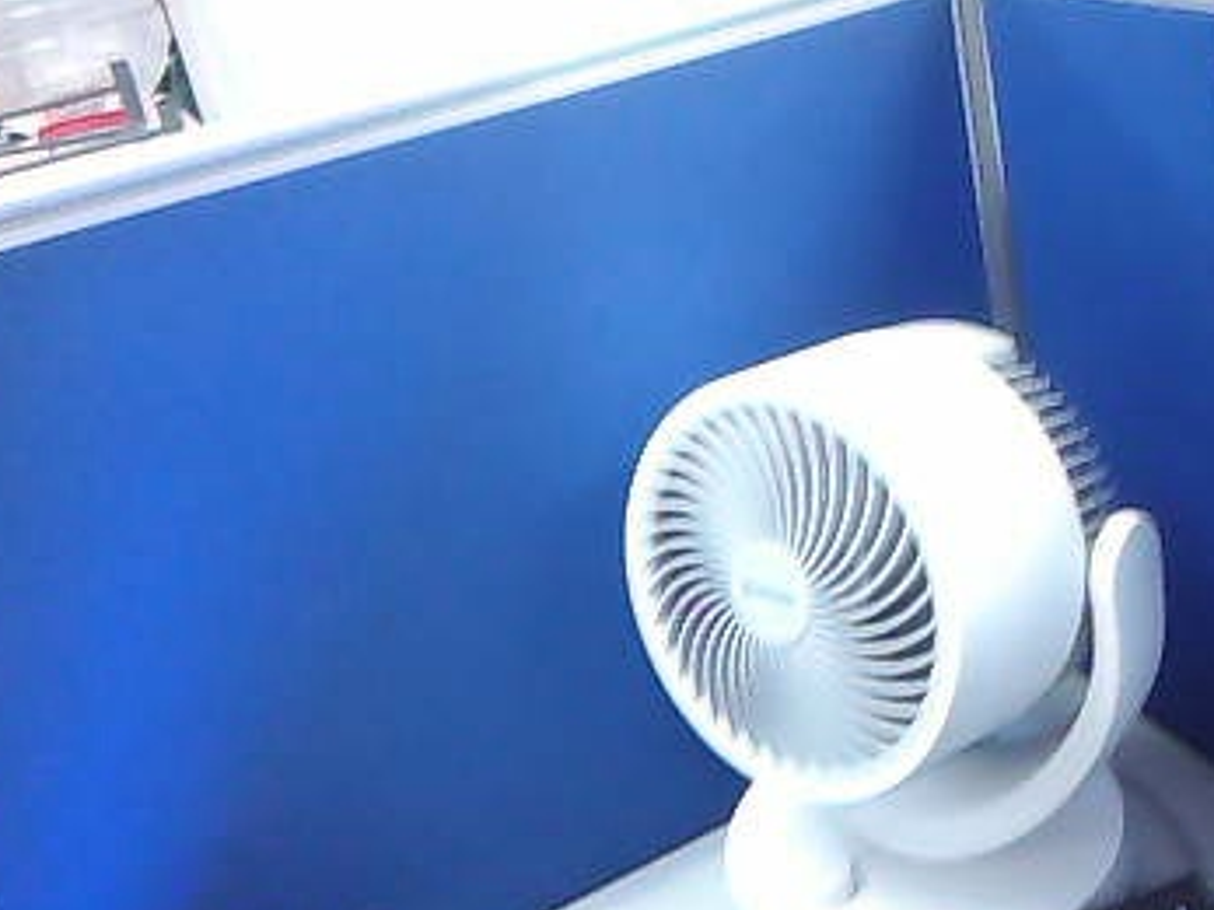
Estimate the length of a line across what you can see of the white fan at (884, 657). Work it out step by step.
True span ≈ 21.6 cm
Opposite edges: (695, 724), (1160, 560)
Span in pixels = √((1160 − 695)² + (724 − 560)²) = 493 px
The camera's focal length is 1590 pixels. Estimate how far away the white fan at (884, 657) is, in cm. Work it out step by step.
Depth = focal length × true span / span in pixels = 1590 × 21.6 / 493 = 69.7 cm
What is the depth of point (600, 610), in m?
0.785
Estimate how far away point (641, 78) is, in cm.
72.2
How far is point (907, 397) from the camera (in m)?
0.644
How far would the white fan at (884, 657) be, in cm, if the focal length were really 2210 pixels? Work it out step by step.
Depth = focal length × true span / span in pixels = 2210 × 21.6 / 493 = 96.8 cm
